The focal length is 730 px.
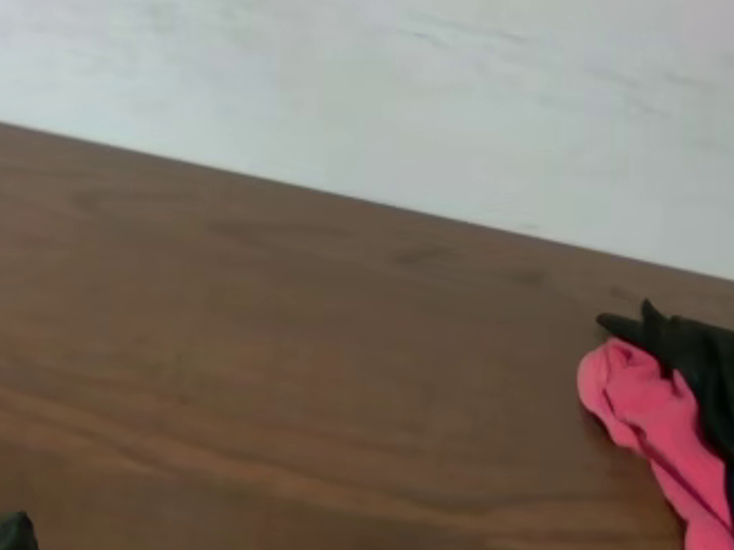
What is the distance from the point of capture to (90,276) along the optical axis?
44.8 cm

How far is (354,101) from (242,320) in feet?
0.753

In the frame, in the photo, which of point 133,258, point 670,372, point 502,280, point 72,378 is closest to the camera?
point 72,378

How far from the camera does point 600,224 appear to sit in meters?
0.604

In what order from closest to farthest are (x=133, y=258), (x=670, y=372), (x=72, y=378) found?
(x=72, y=378) → (x=670, y=372) → (x=133, y=258)

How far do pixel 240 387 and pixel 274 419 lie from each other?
0.029 metres

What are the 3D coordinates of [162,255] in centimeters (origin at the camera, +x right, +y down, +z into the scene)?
(-13.5, -1.2, 48.5)

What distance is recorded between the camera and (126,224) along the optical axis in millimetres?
512

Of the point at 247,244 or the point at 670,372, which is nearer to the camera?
the point at 670,372

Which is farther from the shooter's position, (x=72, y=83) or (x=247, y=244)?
(x=72, y=83)

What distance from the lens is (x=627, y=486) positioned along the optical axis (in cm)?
36.7

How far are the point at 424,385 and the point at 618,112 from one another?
11.38 inches

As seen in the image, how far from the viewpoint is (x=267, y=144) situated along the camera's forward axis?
60.8 cm

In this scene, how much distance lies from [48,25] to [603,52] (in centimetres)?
43.1

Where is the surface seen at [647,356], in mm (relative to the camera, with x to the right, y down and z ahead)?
(173, 50, 440)

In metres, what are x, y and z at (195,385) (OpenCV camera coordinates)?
(-0.088, 0.058, 0.377)

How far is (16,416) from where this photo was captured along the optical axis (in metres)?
0.334

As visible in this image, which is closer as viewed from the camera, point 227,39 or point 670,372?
point 670,372

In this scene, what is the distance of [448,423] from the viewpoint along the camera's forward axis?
1.264 feet

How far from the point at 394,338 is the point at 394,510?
0.463 feet

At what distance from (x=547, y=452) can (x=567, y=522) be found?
4.8 cm

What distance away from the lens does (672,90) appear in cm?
54.6

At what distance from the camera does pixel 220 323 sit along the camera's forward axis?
0.430 metres
